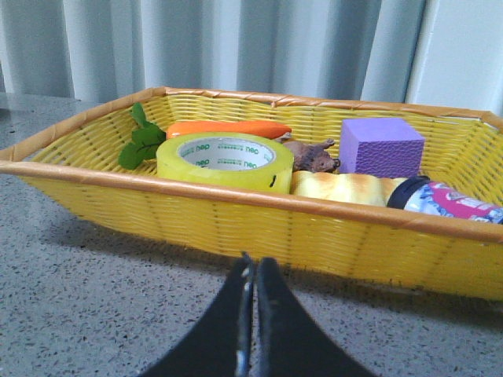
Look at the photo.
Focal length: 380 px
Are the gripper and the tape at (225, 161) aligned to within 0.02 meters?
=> No
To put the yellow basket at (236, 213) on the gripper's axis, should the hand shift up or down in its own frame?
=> Down
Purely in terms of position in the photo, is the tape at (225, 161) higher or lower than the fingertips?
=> Higher
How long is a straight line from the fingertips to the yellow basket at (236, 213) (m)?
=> roughly 0.106 meters
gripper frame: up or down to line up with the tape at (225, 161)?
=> Down
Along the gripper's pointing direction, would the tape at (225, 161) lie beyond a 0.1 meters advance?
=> Yes
